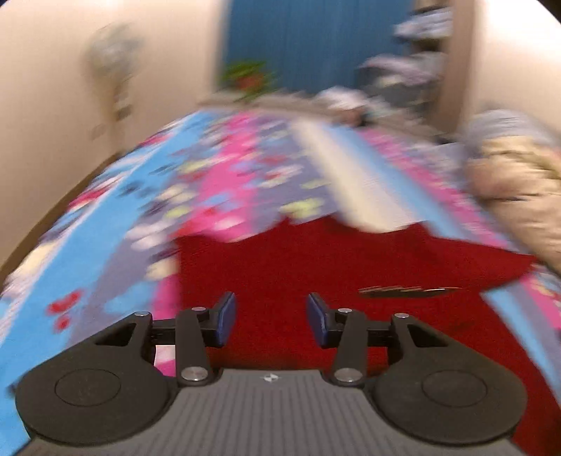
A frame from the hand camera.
<question>Between point x=299, y=261 and point x=233, y=122, what's closest to the camera? Tell me briefly.</question>
<answer>Point x=299, y=261 is nearer the lens.</answer>
<question>What's the camera's distance to the sweater at x=298, y=273 (m)? Round it. Tell me briefly.</question>
<answer>About 0.34 m.</answer>
<question>point x=261, y=333 further than 0.6 m from cam
Yes or no?</question>
<answer>no</answer>
<question>What's the as-the-crow-flies distance from the sweater at x=298, y=273 to point x=71, y=324 (m)? Round it. Tell me briefly.</question>
<answer>Roughly 0.30 m.</answer>
<question>Estimate depth: point x=132, y=211. Answer in m. Round it. Tell me briefly.</question>
<answer>0.44 m.</answer>
<question>From where the camera stands, is point x=71, y=324 or point x=358, y=104 closer? Tell me briefly.</question>
<answer>Point x=71, y=324 is in front.</answer>
<question>Looking at this photo, what's the depth of point x=227, y=147 (m)? Round it. Tell me briefly.</question>
<answer>About 0.79 m from the camera.</answer>
<question>how far is point x=227, y=147 from point x=299, y=261 in real life
Answer in m. Round it. Tell me briefly.</question>
<answer>Around 0.57 m.</answer>
